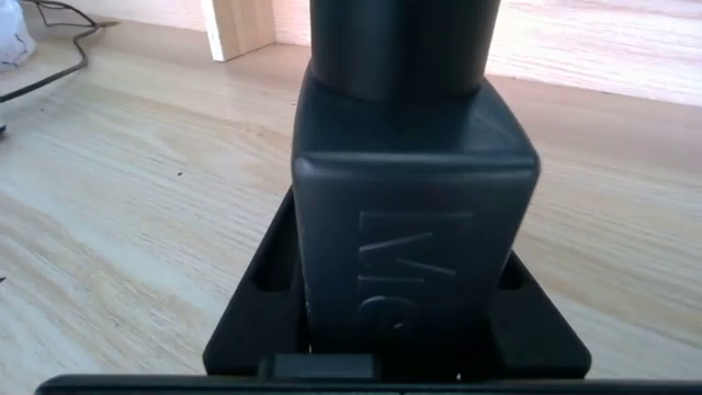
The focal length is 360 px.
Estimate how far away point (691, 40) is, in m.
0.302
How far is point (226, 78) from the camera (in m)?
0.392
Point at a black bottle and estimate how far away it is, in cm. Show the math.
Position in the image: (415, 159)
Endpoints: (293, 179), (536, 179)
Size in the image = 536 - 293 = 243 px
Physical size ≈ 3.7 cm
Depth = focal length · physical size / size in the image = 360 · 3.7 / 243 = 5.5 cm
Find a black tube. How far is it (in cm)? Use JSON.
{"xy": [400, 49], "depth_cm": 5.5}
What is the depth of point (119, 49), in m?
0.489
